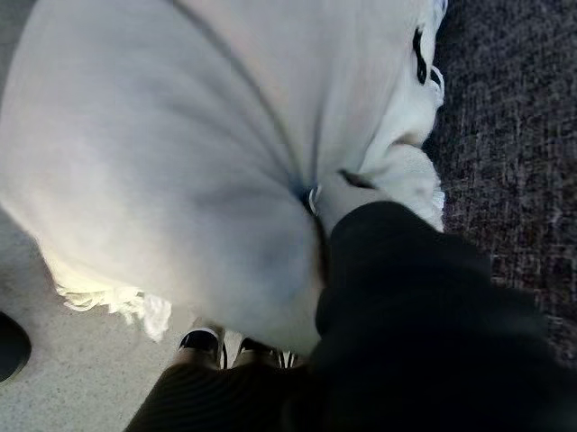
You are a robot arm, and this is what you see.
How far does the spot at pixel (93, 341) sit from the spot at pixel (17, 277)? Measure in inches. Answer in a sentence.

The distance separating the spot at pixel (17, 277) and the spot at pixel (93, 341) is roughly 3.7 inches.

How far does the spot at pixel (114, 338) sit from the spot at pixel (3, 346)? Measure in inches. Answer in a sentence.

The distance separating the spot at pixel (3, 346) and the spot at pixel (114, 338) is roughly 3.4 inches.

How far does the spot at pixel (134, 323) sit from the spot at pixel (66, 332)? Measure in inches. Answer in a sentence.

The distance separating the spot at pixel (66, 332) and the spot at pixel (134, 323) is roughly 2.3 inches.

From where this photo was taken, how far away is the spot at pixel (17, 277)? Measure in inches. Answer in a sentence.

Measured from the camera, the spot at pixel (17, 277) is 10.2 inches away.

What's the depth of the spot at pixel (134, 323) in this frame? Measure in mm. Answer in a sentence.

Along the camera's viewing axis, the spot at pixel (134, 323) is 290 millimetres out.

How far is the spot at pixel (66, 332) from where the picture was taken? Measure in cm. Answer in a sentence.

The distance from the camera to the spot at pixel (66, 332) is 26.7 centimetres.

